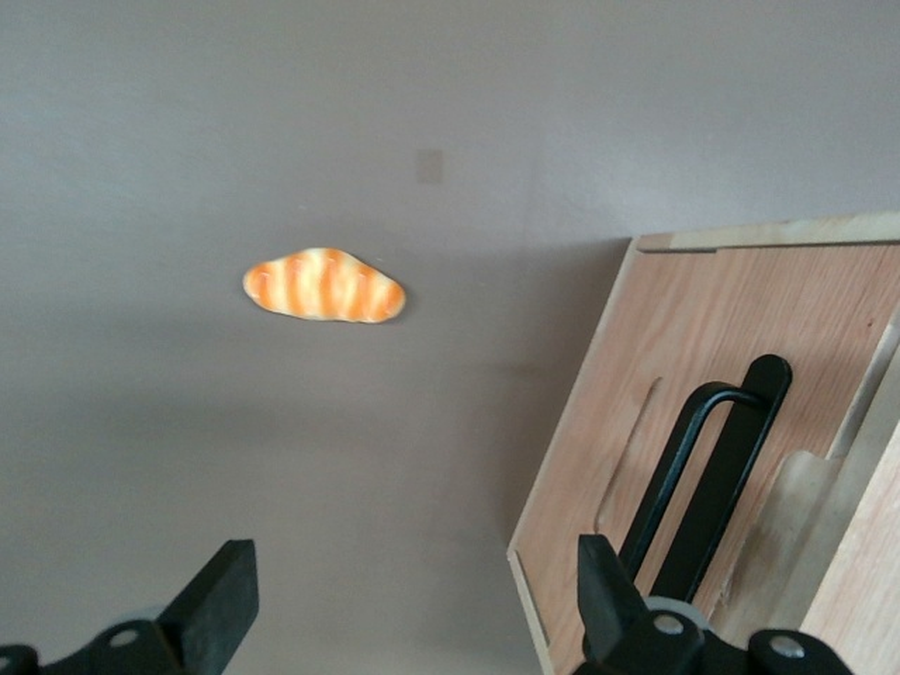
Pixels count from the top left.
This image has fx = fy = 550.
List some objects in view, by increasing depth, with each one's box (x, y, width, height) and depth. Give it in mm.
- wooden cabinet: [509, 215, 391, 459]; 377 mm
- orange striped bread: [243, 248, 162, 75]; 461 mm

